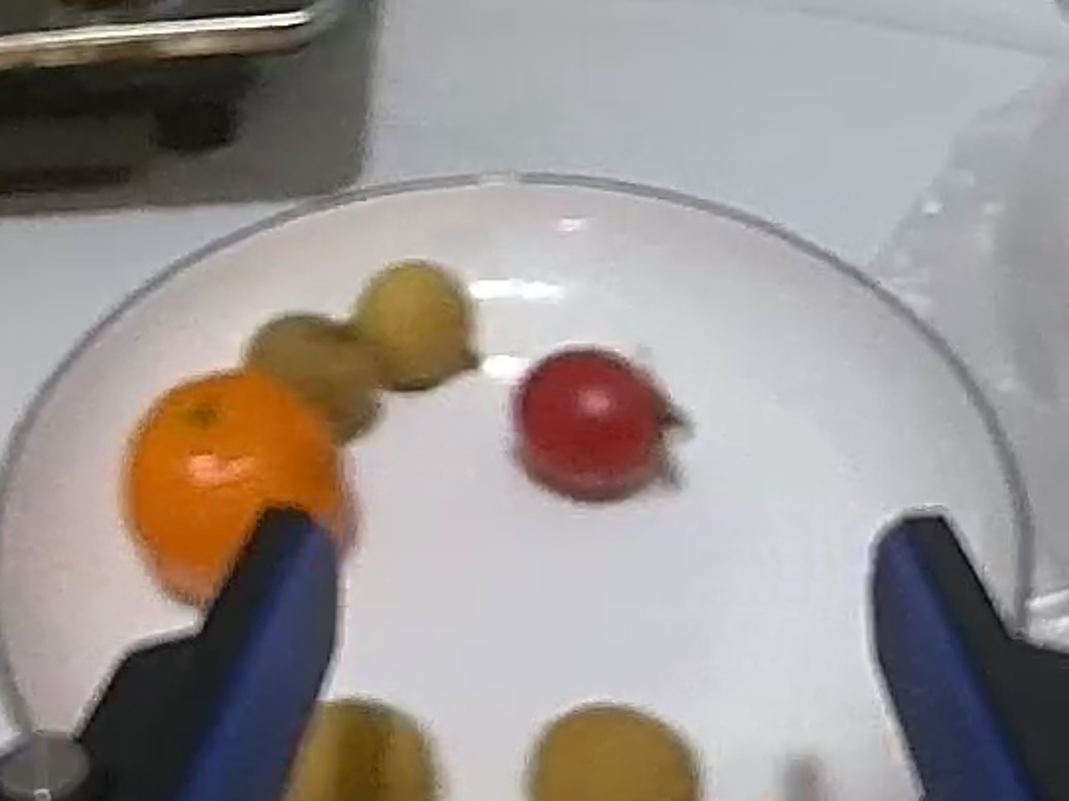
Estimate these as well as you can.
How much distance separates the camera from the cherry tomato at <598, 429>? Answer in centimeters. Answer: 21.6 centimeters.
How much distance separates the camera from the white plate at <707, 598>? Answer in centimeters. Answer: 20.8 centimeters.
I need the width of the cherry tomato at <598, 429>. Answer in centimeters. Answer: 2.9 centimeters.
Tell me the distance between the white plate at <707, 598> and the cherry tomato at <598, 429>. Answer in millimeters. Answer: 36 millimeters.
